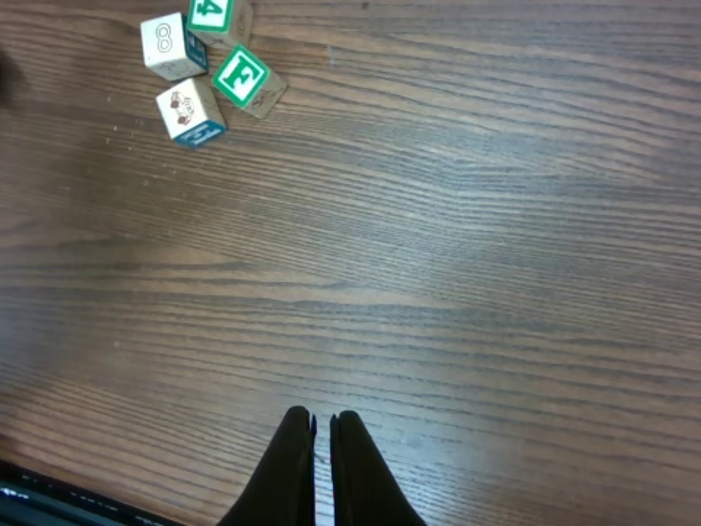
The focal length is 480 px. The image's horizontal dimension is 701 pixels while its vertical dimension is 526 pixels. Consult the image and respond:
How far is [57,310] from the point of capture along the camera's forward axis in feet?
1.198

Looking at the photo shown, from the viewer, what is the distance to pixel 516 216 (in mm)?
292

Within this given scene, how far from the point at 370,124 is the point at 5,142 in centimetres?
29.7

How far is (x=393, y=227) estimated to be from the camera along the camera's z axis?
1.009 feet

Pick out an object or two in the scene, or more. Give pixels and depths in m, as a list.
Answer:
- letter block (238, 76): 0.292 m

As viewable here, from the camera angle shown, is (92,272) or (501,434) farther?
(92,272)

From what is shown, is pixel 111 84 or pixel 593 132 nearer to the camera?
pixel 593 132

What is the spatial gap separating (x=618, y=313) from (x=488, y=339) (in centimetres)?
7.6

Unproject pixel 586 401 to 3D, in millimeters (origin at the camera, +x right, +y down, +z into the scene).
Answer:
(142, 83, 288)

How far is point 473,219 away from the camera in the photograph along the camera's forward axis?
29.7 cm

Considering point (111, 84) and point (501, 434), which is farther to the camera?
point (111, 84)

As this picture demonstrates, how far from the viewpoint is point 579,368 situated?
288 mm

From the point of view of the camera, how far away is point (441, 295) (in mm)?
303

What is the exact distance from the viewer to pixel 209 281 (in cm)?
33.6

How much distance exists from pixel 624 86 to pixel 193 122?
0.260m

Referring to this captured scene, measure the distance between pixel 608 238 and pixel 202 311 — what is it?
26.9 centimetres

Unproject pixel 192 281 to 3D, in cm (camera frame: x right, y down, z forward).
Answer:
(-11.5, 1.3, 33.9)

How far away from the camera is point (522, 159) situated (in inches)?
11.38
